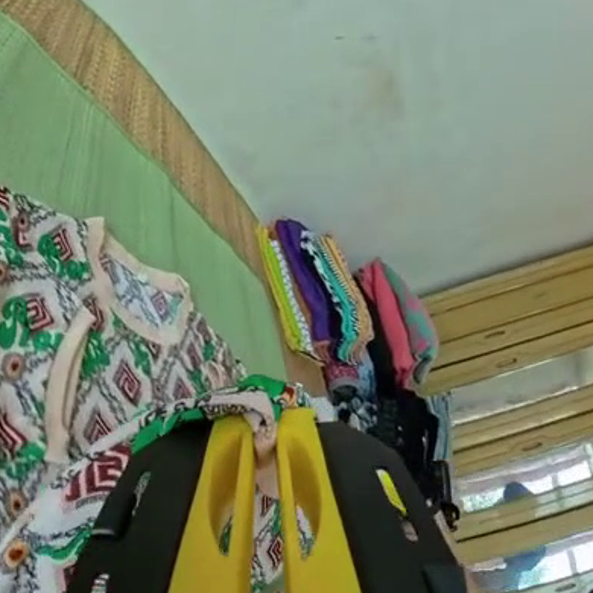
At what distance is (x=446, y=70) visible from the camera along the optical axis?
3.467 ft

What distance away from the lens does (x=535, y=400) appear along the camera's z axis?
1.663 meters

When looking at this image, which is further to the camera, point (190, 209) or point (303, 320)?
point (303, 320)

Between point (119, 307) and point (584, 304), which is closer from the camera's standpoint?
point (119, 307)

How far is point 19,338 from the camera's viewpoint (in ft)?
1.083

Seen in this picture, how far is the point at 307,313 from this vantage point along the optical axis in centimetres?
127.0

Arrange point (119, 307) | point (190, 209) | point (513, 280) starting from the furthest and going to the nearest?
1. point (513, 280)
2. point (190, 209)
3. point (119, 307)

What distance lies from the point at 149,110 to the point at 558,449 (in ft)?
6.091

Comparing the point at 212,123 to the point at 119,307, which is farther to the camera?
the point at 212,123

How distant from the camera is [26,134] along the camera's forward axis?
1.508ft

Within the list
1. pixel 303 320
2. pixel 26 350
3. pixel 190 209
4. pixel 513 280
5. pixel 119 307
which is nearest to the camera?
pixel 26 350

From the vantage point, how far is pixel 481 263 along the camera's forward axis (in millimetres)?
1890

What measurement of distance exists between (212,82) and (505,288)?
59.61 inches

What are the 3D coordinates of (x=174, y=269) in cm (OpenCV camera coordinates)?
(-19.6, -4.8, 68.9)

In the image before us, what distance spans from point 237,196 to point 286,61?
423 mm

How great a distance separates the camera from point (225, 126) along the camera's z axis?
1.111 m

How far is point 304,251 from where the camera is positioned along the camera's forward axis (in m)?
1.304

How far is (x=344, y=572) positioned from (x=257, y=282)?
3.598 feet

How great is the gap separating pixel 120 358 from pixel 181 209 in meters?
0.427

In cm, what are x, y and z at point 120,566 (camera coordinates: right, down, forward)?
(-3.3, 4.8, 6.3)

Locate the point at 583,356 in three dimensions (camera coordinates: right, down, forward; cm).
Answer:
(127.3, 18.6, 166.9)

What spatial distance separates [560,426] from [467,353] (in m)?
0.516

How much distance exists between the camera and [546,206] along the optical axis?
5.218 ft
